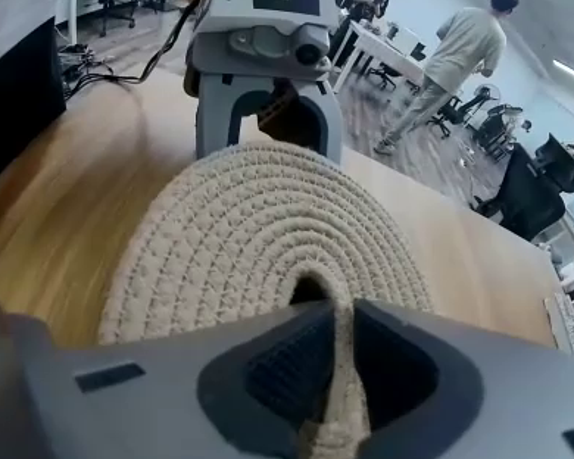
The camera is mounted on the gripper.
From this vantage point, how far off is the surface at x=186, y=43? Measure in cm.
Estimated at 181.3 centimetres.
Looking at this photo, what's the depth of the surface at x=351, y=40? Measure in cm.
The depth is 212.1 centimetres.
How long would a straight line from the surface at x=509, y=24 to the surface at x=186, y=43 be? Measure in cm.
Close to 599.6 centimetres.
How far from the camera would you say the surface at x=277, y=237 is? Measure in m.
I'd say 0.115 metres.
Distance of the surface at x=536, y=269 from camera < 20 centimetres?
No
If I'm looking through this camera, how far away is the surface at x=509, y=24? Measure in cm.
The depth is 183.0 centimetres.
